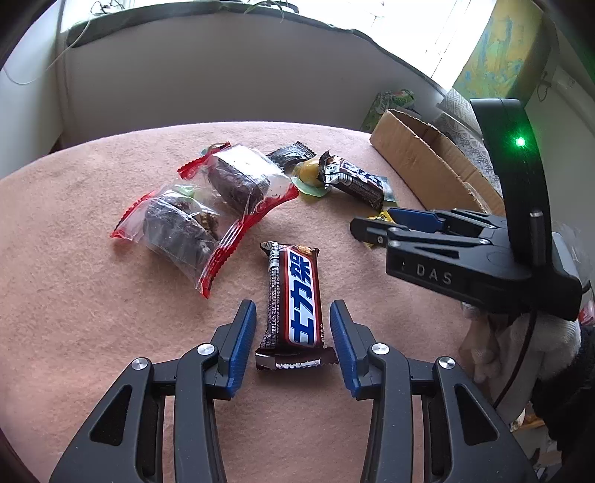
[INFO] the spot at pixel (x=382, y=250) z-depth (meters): 0.185
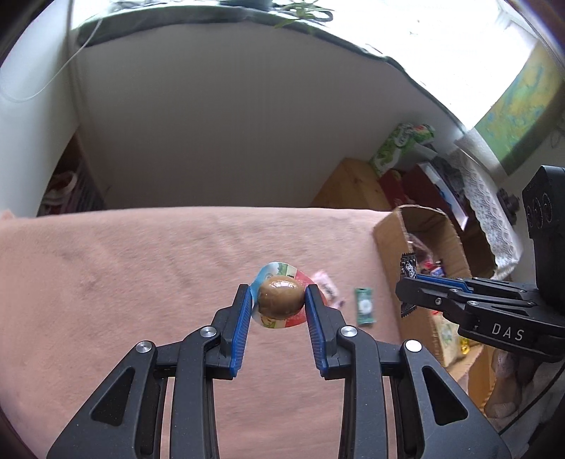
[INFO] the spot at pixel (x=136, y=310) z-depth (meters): 0.167
